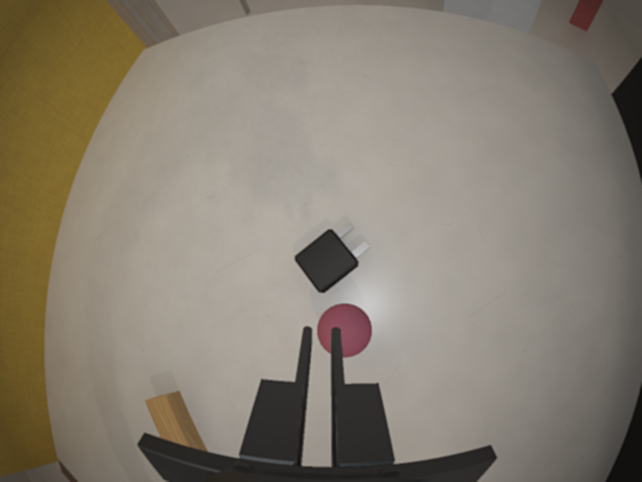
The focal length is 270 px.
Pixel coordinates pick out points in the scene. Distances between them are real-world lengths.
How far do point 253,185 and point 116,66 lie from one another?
1.653 ft

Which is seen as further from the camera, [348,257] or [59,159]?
[59,159]

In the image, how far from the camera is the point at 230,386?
22.4cm

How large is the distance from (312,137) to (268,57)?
17.1 cm

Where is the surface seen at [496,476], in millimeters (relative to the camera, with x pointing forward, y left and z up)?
(152, -175, -235)

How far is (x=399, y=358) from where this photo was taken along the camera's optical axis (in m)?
0.204

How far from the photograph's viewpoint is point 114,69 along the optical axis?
0.373 m

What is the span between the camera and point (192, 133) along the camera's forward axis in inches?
11.96

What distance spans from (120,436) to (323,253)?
38.6 centimetres

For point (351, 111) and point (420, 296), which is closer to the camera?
point (420, 296)

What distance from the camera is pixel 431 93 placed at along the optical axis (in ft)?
0.835

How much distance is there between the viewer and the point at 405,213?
9.10 inches

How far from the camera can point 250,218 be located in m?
0.258

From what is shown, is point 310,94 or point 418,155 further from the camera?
point 310,94

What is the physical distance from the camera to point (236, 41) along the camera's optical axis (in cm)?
34.2

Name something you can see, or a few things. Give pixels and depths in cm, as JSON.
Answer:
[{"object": "plug", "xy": [329, 258], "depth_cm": 22.0}, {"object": "block", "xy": [175, 420], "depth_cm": 20.2}, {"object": "ball", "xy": [349, 325], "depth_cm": 17.9}]

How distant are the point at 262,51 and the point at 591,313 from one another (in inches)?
20.91

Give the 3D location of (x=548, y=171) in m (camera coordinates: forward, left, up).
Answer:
(0.211, -0.246, 0.076)
